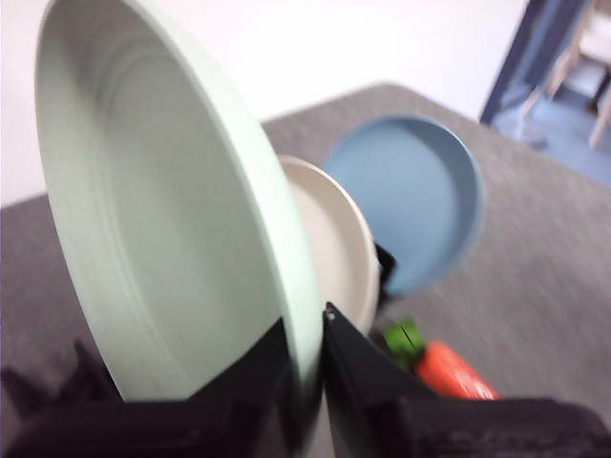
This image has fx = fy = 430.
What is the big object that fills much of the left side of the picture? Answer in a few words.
A pale green plate
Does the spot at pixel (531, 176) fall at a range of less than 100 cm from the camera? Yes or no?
Yes
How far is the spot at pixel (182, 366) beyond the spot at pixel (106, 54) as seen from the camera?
Roughly 5.5 cm
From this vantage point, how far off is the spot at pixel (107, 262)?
Roughly 24.2 cm
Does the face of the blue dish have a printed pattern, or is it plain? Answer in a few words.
Plain, with no pattern
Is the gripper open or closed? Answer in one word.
Closed
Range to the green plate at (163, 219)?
Roughly 20.5 cm
